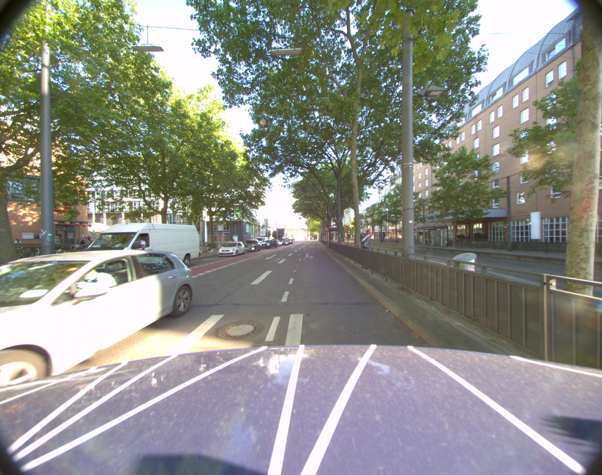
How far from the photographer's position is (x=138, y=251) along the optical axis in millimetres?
8876

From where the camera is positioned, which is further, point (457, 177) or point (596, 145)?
point (457, 177)

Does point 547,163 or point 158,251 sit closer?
point 158,251

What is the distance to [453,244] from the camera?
24.1m

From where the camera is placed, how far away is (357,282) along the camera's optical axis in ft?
23.5

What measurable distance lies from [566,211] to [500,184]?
32.5ft

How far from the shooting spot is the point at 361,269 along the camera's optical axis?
9.66 m

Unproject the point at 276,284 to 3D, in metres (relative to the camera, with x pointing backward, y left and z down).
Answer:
(-7.74, 0.94, 1.65)

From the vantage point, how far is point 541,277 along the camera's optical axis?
338 inches

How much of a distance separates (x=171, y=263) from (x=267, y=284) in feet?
12.3

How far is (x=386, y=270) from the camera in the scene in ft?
20.4

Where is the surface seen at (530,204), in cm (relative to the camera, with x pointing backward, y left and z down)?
(-2806, -3035, -470)

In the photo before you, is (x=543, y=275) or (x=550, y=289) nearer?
(x=550, y=289)

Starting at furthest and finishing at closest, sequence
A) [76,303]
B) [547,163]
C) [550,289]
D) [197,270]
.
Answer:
1. [547,163]
2. [197,270]
3. [550,289]
4. [76,303]

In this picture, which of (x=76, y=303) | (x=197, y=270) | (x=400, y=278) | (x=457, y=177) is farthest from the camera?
(x=457, y=177)

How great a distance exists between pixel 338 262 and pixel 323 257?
17.5 feet

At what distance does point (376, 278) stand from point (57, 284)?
7831 mm

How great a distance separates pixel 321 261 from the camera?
48.3 ft

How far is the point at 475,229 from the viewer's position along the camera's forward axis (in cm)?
3808

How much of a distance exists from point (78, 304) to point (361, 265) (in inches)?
330

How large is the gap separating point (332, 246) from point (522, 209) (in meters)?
28.7

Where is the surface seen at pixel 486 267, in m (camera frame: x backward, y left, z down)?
(-11.54, -10.07, 1.49)

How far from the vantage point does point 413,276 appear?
4.55 m
